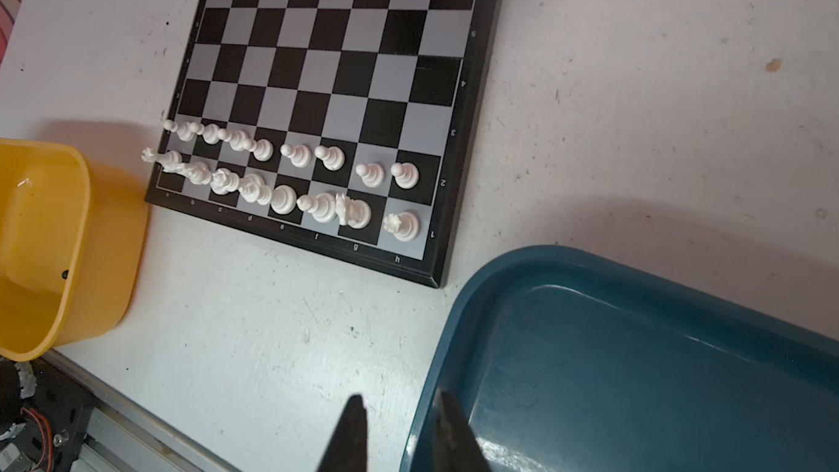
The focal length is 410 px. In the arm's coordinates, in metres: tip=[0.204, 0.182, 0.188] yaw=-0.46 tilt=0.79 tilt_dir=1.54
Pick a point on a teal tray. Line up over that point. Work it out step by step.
Teal tray: at (720, 420)
Where the gripper would land: (500, 334)
Error right in the picture ≈ 0.106 m
Error up in the picture ≈ -0.034 m
Picture right, in the arm's axes = (cos(yaw), sin(yaw)) = (cos(-0.46), sin(-0.46)) = (0.896, -0.444)
Picture up, in the arm's axes = (-sin(yaw), cos(yaw)) = (0.444, 0.896)
Move = error right · picture right + error up · picture up = 0.106 · (0.896, -0.444) + (-0.034) · (0.444, 0.896) = (0.080, -0.078) m
Target = tip + move = (0.204, 0.182) + (0.080, -0.078) = (0.284, 0.104) m
Length of the move = √(0.080² + (-0.078)²) = 0.112 m
Lined up before the move (within 0.02 m)? 0.112 ≥ 0.02, so no
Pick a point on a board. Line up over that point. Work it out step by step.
Board: at (332, 70)
Where the gripper would land: (500, 334)
Error right in the picture ≈ -0.113 m
Error up in the picture ≈ 0.178 m
Picture right, in the arm's axes = (cos(yaw), sin(yaw)) = (cos(-0.46), sin(-0.46)) = (0.896, -0.444)
Picture up, in the arm's axes = (-sin(yaw), cos(yaw)) = (0.444, 0.896)
Move = error right · picture right + error up · picture up = -0.113 · (0.896, -0.444) + 0.178 · (0.444, 0.896) = (-0.022, 0.210) m
Target = tip + move = (0.204, 0.182) + (-0.022, 0.210) = (0.182, 0.392) m
Length of the move = √((-0.022)² + 0.210²) = 0.211 m
Lined up before the move (within 0.02 m)? 0.211 ≥ 0.02, so no
